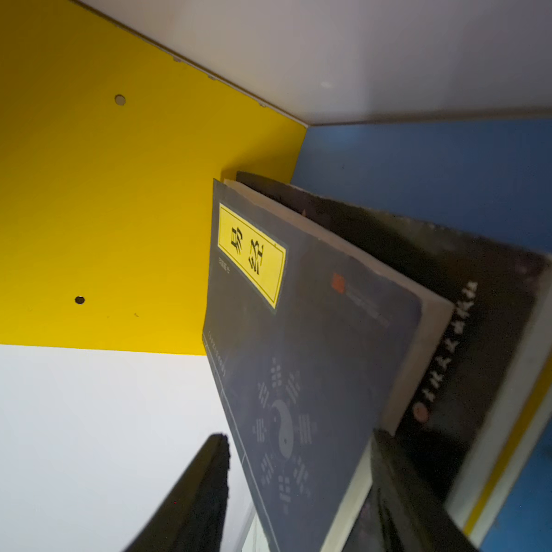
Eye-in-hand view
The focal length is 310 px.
If the dark book at 511,288 is towed to the right on screen, is it being pulled toward the labelled navy book at 323,334? -> no
Which of the image's two halves, right or left, should you print if you want the dark book at 511,288 in the print? -> right
Would a depth camera at this viewpoint give the labelled navy book at 323,334 a lesser depth reading than the dark book at 511,288? -> no
